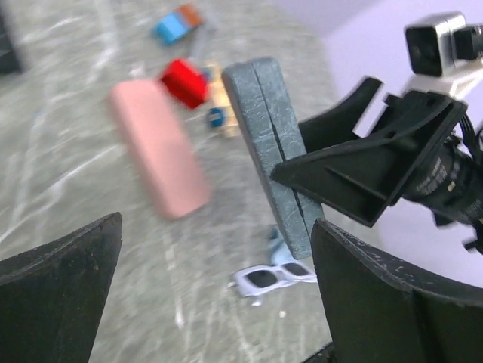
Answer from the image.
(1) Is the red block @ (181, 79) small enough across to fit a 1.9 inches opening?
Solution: No.
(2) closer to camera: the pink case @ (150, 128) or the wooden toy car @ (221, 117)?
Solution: pink case
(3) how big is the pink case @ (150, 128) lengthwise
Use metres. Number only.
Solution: 0.161
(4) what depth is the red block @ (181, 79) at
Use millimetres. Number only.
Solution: 419
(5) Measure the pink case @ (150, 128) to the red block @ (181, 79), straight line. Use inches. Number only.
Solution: 3.8
